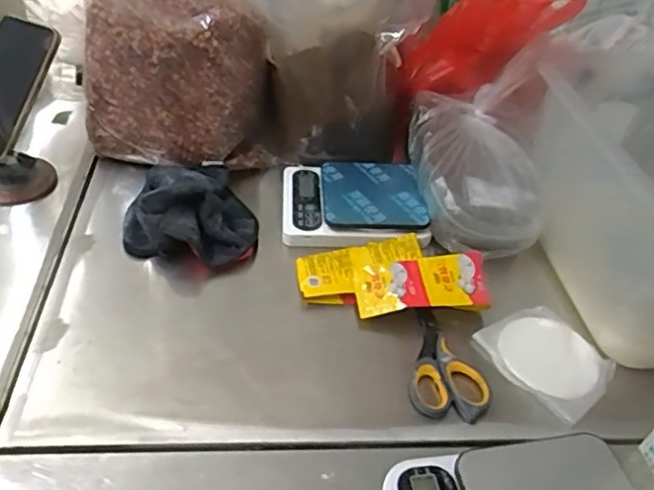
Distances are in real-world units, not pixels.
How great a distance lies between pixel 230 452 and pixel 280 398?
0.06 metres

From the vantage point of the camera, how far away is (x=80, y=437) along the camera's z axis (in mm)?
496

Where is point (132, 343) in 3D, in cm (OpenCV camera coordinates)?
(-18.8, 9.5, 57.8)

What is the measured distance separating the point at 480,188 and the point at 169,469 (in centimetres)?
43.6

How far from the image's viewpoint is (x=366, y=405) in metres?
0.54

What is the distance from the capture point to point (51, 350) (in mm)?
555

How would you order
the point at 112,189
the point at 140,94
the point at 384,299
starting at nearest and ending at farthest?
the point at 384,299, the point at 140,94, the point at 112,189

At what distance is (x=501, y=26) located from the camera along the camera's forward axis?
68.7cm

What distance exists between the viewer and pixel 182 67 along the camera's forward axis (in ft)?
2.27

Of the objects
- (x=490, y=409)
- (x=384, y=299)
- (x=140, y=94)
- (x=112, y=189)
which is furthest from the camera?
(x=112, y=189)

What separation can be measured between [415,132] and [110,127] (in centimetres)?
37.7

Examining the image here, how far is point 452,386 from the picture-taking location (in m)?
0.55

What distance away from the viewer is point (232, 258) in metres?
0.66

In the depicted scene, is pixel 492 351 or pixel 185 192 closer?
pixel 492 351

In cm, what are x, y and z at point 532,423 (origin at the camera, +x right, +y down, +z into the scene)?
(18.2, 15.8, 52.9)

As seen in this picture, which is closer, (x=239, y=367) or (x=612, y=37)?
(x=239, y=367)

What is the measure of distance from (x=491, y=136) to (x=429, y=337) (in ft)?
0.91

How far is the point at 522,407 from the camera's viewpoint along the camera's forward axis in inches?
21.45

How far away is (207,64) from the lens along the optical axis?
693mm

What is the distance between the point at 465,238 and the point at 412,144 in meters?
0.15

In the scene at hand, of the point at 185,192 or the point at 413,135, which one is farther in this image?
the point at 413,135

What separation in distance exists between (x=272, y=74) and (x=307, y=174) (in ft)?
0.46

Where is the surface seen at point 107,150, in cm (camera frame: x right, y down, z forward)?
(-27.8, -11.9, 75.7)
